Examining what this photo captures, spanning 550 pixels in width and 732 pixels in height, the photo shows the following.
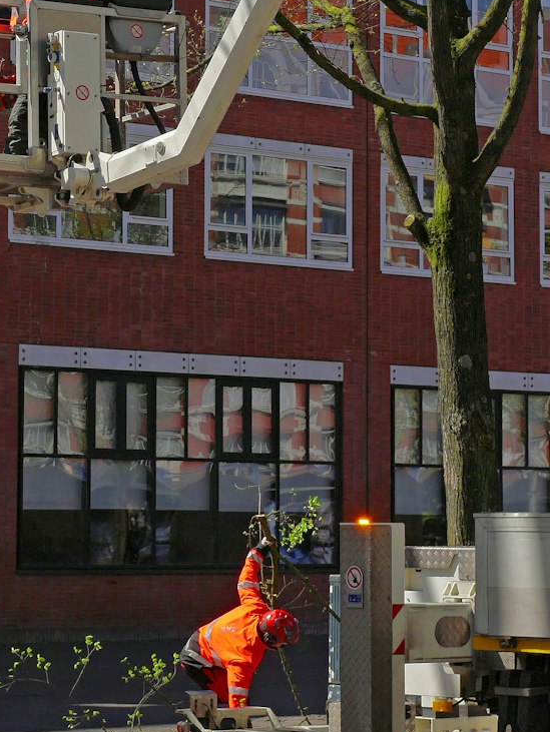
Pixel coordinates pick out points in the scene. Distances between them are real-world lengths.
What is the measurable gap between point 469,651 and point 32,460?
20.0 metres

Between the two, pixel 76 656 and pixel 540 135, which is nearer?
pixel 76 656

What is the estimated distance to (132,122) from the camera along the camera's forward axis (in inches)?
395

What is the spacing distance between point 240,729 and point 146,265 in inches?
655

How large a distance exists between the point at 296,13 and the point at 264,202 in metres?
10.3

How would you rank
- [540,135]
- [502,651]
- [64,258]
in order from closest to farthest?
[502,651] → [64,258] → [540,135]

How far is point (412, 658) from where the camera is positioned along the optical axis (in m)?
8.61

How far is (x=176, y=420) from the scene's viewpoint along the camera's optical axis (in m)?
29.9

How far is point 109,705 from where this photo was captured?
63.0 ft

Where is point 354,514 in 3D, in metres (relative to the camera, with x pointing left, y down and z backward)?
(-1.21, 2.27, -31.25)

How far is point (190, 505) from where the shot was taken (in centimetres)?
3004

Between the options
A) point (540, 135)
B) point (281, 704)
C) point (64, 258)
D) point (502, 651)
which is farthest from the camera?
point (540, 135)

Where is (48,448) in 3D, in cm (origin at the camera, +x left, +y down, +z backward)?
(317, 115, -2850)

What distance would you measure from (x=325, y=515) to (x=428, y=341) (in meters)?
3.33

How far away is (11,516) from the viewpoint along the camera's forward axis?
28.0 metres

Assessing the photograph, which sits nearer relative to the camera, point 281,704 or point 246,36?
point 246,36

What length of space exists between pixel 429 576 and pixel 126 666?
1354cm

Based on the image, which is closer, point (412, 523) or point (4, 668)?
point (4, 668)

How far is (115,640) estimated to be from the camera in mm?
28784

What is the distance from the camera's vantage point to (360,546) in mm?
8126

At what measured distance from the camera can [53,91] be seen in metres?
9.45

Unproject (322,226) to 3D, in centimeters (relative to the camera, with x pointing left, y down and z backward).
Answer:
(-73, -216, -3140)

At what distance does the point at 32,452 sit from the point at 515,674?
20274 mm
